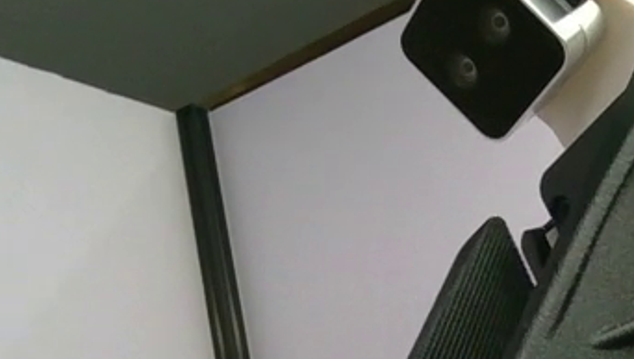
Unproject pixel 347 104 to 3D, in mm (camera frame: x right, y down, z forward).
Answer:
(38, -84, 950)

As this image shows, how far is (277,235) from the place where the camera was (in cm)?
98.1

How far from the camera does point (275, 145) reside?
3.315 feet

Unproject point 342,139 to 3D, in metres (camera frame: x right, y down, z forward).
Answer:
(0.032, -0.044, 0.946)

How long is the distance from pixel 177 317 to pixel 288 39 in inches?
87.29

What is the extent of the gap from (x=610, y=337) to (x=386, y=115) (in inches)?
31.61

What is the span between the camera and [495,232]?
0.197 m

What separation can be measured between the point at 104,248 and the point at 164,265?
82 mm

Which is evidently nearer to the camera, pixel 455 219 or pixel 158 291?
pixel 455 219

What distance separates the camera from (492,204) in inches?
31.67

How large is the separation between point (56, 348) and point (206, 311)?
0.216 m

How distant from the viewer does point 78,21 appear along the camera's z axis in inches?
103.30

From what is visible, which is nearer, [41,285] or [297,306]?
[41,285]

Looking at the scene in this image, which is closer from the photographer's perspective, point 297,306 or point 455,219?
point 455,219

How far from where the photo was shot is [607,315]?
11.9 cm

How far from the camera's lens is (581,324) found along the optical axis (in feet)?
0.385

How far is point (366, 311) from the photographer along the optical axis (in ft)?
2.888

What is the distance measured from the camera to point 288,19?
294.4 centimetres

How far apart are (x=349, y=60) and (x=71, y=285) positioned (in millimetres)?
389

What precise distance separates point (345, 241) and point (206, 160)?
24.0cm

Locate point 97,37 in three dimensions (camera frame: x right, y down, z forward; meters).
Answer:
(-0.660, -0.426, 2.721)
